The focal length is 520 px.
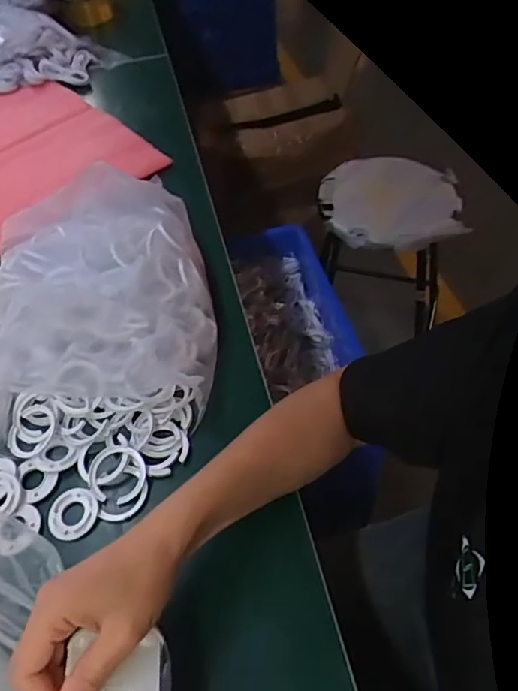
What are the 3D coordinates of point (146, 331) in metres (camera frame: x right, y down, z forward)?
(-0.114, -0.014, 0.525)

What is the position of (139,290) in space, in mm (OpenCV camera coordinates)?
(-126, -58, 545)

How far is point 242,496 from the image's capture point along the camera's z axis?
394 millimetres

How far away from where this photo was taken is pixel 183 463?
479 millimetres

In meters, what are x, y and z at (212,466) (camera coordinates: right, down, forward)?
(-0.036, 0.094, 0.400)

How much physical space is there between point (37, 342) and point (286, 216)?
1123 millimetres

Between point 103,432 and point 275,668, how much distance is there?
0.252 m

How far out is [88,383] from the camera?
1.616 ft

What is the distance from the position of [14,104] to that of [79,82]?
12.3 cm

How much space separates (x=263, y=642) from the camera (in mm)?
393

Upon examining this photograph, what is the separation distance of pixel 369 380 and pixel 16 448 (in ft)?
1.106

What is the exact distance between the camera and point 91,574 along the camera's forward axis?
1.072 ft

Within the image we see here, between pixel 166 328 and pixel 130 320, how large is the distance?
37 mm

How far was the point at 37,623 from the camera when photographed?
0.306 metres

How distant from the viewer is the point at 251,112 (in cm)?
137.8

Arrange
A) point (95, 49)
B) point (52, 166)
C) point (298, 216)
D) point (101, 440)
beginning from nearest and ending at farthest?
point (101, 440)
point (52, 166)
point (95, 49)
point (298, 216)

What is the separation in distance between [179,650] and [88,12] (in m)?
1.163

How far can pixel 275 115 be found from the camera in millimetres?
1365

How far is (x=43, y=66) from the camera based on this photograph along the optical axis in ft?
3.146

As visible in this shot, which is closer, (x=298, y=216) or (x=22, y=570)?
(x=22, y=570)

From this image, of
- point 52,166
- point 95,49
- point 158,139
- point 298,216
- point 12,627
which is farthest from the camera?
point 298,216

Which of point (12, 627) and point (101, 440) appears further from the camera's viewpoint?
point (101, 440)
